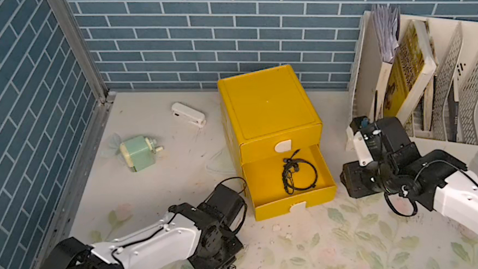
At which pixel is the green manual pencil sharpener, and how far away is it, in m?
(139, 153), 1.002 m
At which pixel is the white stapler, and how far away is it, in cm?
(196, 117), 113.3 cm
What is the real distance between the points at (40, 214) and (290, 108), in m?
0.65
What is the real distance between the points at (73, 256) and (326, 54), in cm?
87.2
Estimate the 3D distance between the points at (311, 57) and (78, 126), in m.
0.70
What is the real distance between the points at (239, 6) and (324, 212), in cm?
57.0
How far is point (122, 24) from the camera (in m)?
1.09
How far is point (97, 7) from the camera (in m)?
1.04
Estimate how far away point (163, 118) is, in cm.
117.4
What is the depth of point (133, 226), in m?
0.96
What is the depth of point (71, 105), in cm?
111.4
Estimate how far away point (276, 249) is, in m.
0.92
